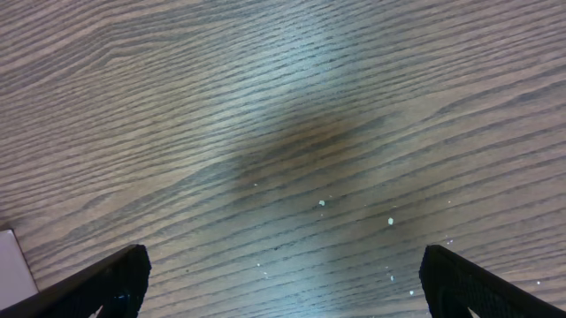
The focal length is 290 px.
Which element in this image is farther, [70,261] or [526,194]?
[70,261]

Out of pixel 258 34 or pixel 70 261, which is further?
pixel 70 261

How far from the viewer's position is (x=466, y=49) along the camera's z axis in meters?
0.162

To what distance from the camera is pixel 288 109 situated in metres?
0.176

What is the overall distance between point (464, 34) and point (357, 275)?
0.161 m

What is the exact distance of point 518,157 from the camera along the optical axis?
170 millimetres

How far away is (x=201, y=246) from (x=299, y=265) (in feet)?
0.224

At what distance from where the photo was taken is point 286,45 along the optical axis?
0.558 ft

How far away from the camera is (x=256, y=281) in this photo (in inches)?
7.79

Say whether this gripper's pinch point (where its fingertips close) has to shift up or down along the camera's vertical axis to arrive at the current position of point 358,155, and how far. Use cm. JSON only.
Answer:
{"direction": "up", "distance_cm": 3.6}

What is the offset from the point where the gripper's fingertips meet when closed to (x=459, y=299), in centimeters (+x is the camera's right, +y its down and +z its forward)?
(4.7, 0.2, -2.0)

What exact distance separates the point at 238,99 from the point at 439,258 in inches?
5.36

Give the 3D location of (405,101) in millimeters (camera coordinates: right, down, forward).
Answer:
(74, -34, 170)

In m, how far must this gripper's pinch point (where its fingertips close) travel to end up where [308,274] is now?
0.110

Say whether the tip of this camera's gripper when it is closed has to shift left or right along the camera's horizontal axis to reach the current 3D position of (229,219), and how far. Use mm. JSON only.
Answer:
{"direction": "left", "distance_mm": 34}

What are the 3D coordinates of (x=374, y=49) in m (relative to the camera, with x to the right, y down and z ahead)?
(0.055, -0.063, 0.167)

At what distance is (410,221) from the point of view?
0.597 ft

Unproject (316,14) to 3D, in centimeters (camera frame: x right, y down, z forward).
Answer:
(2.1, -8.3, 16.6)

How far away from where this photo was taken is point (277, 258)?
7.63 inches

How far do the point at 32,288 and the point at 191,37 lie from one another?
216mm

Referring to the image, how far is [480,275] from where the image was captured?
0.070 m

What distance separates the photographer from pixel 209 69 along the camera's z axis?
0.578ft

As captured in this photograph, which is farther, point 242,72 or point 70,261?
point 70,261

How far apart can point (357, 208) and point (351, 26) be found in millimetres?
110

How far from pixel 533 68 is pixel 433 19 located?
6.3 centimetres
